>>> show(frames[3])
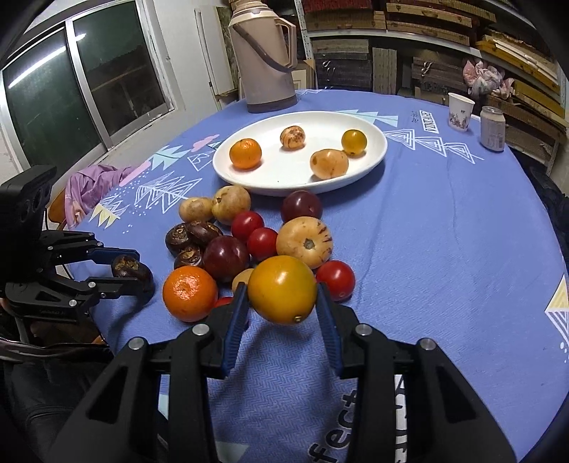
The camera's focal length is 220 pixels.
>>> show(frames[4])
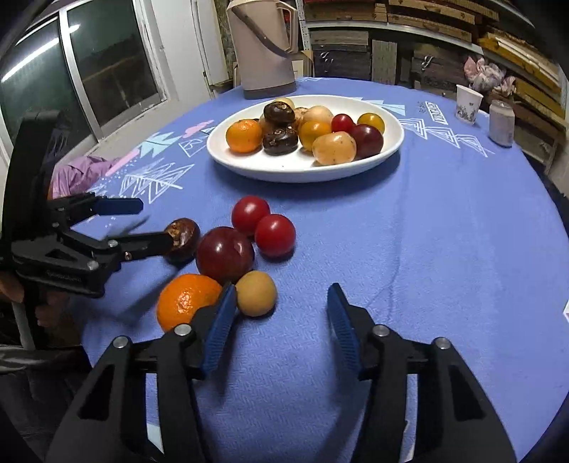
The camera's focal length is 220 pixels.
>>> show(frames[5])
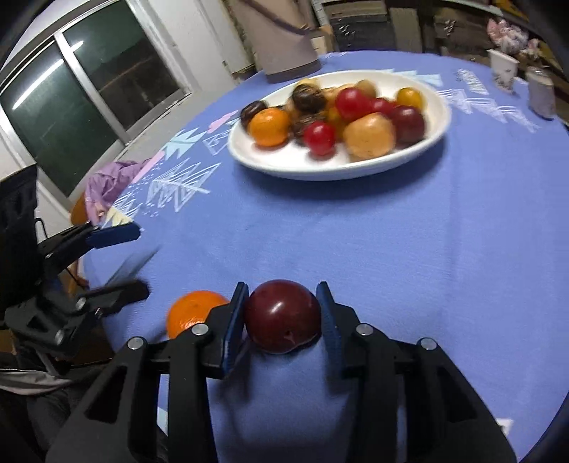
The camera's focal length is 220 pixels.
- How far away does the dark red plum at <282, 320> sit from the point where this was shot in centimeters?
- 9.5cm
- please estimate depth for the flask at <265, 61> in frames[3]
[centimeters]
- 43.4cm
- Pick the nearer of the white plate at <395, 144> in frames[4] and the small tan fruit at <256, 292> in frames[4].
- The small tan fruit
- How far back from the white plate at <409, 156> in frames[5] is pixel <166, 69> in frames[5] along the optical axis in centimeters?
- 87.0cm
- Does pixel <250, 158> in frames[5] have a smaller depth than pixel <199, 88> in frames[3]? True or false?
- True
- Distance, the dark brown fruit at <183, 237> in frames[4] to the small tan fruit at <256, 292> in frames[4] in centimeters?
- 8.4cm
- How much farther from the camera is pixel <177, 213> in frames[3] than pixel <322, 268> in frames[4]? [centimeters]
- 13.2cm
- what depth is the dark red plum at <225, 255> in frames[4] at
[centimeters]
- 13.1cm
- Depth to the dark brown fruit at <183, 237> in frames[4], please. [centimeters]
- 16.6cm
